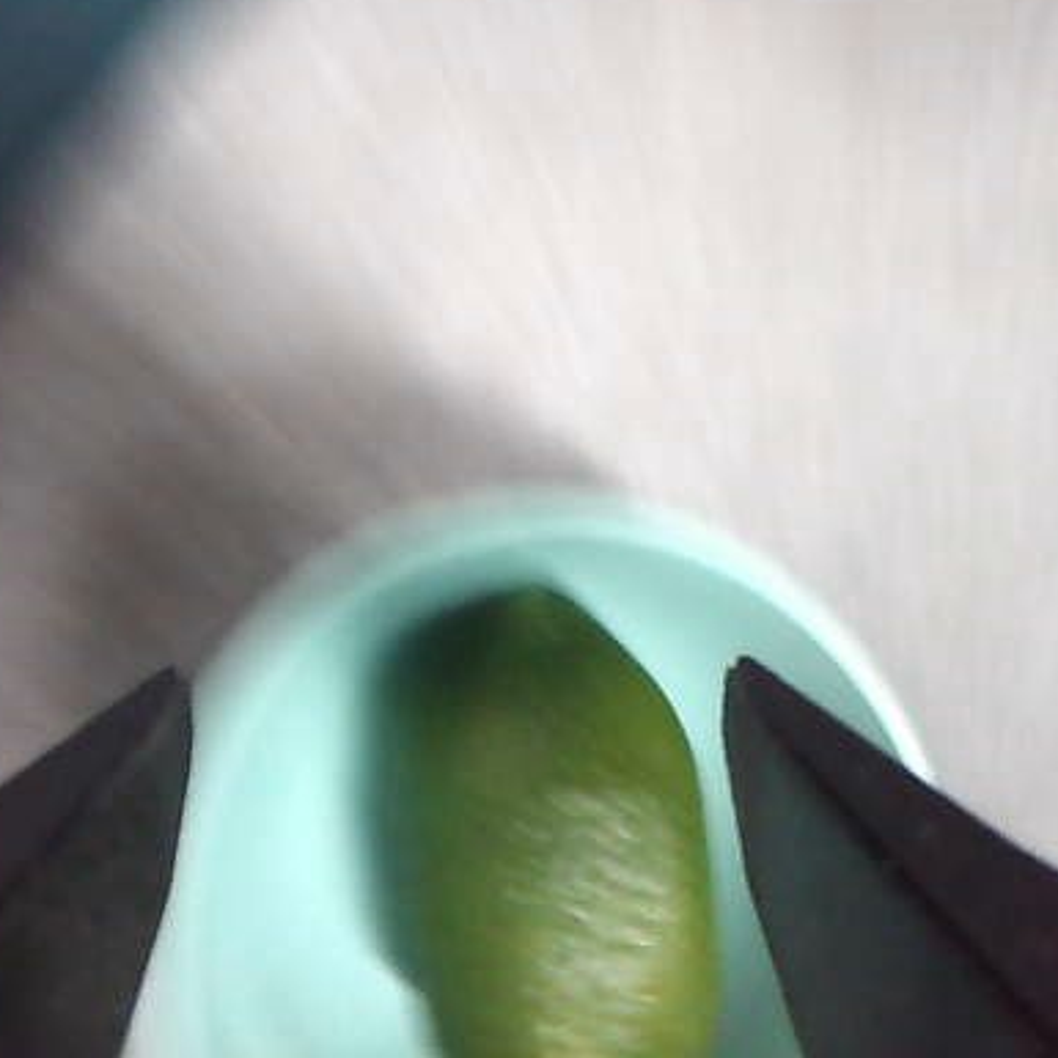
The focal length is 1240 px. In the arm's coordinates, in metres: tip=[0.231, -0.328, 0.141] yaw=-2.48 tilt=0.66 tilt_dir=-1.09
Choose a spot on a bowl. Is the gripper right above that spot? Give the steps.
Bowl: at (254, 842)
Spot straight below the gripper: (396, 730)
Error right in the picture ≈ -0.023 m
Error up in the picture ≈ -0.018 m
Picture right, in the arm's axes = (cos(yaw), sin(yaw)) = (cos(-2.48), sin(-2.48)) = (-0.789, -0.614)
Picture up, in the arm's axes = (-sin(yaw), cos(yaw)) = (0.614, -0.789)
Move = error right × picture right + error up × picture up = -0.023 × (-0.789, -0.614) + (-0.018) × (0.614, -0.789) = (0.007, 0.028) m
Goal = tip + move = (0.231, -0.328) + (0.007, 0.028) = (0.238, -0.300) m
Length of the move = √(0.007² + 0.028²) = 0.029 m
Lined up (within 0.02 m)? 0.029 ≥ 0.02, so no
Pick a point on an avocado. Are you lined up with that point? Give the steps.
Avocado: at (553, 842)
Spot straight below the gripper: (396, 730)
Error right in the picture ≈ 0.022 m
Error up in the picture ≈ -0.017 m
Picture right, in the arm's axes = (cos(yaw), sin(yaw)) = (cos(-2.48), sin(-2.48)) = (-0.789, -0.614)
Picture up, in the arm's axes = (-sin(yaw), cos(yaw)) = (0.614, -0.789)
Move = error right × picture right + error up × picture up = 0.022 × (-0.789, -0.614) + (-0.017) × (0.614, -0.789) = (-0.028, 0.000) m
Goal = tip + move = (0.231, -0.328) + (-0.028, 0.000) = (0.203, -0.328) m
Length of the move = √((-0.028)² + 0.000²) = 0.028 m
Lined up (within 0.02 m)? 0.028 ≥ 0.02, so no
